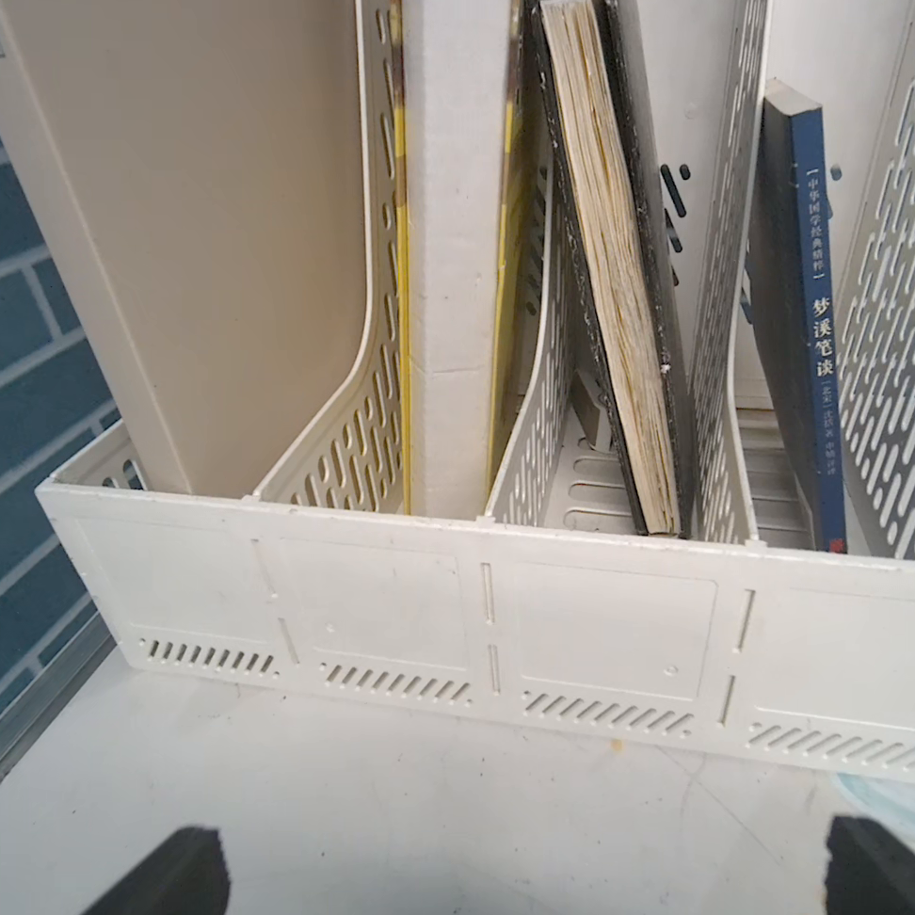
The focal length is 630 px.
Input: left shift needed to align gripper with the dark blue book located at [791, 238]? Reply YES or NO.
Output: NO
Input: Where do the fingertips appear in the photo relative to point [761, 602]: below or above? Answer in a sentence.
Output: In the photo, the fingertips are below point [761, 602].
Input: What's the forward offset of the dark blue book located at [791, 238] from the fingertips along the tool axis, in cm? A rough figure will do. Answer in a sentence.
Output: The forward offset of the dark blue book located at [791, 238] from the gripper's fingertips along the tool axis is 17 cm.
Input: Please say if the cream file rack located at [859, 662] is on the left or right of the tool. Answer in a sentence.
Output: To center on the cream file rack located at [859, 662], the arm must translate right.
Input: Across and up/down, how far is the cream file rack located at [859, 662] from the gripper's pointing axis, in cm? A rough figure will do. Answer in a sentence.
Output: It's 11 cm to the right and 5 cm down in the gripper's frame.
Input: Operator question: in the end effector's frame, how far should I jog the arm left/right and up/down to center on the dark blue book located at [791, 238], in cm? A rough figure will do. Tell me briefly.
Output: Shift 9 cm to the right and 6 cm up.
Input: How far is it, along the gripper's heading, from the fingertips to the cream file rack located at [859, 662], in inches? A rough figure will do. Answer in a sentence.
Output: The forward offset of the cream file rack located at [859, 662] from the gripper's fingertips along the tool axis is 3 in.
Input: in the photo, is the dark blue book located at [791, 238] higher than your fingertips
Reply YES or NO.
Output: YES.
